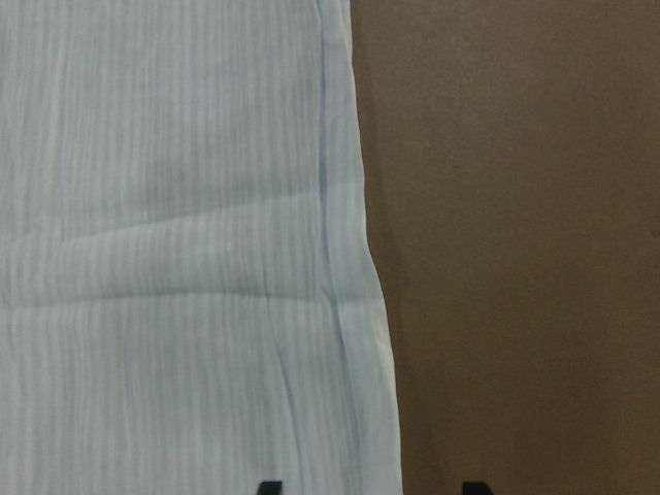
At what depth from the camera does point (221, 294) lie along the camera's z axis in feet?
0.604

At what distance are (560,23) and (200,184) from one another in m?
0.163

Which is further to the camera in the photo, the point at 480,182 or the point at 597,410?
the point at 480,182

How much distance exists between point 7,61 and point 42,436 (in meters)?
0.166

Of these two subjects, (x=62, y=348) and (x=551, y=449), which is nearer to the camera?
(x=551, y=449)

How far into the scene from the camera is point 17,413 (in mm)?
180

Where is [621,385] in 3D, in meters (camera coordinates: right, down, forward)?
(0.100, 0.048, 0.164)

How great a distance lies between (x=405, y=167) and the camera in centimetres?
18.9

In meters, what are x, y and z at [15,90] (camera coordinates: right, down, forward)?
(-0.141, -0.070, 0.212)

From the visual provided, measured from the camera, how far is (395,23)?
0.671 ft

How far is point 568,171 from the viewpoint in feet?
0.597

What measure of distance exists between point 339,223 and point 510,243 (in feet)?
0.212

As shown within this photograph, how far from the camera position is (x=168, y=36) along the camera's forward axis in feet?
0.693

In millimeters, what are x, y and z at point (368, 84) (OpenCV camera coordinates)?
(16, -68, 199)

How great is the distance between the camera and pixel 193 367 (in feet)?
0.586

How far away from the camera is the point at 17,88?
0.213 meters

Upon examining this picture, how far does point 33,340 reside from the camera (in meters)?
0.186

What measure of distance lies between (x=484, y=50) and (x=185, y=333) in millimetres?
166

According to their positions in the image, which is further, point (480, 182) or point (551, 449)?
point (480, 182)

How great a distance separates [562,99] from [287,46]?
11.5cm

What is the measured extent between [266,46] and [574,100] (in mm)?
129
